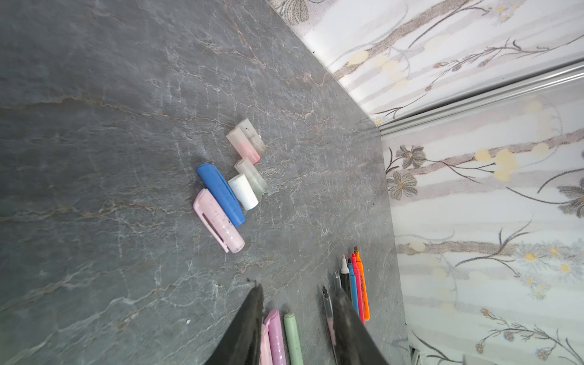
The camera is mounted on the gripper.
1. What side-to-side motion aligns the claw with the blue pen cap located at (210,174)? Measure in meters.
left 0.070
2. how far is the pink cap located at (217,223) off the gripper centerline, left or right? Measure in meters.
left 0.063
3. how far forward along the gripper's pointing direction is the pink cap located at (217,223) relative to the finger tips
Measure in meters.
0.069
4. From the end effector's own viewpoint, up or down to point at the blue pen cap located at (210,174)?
up
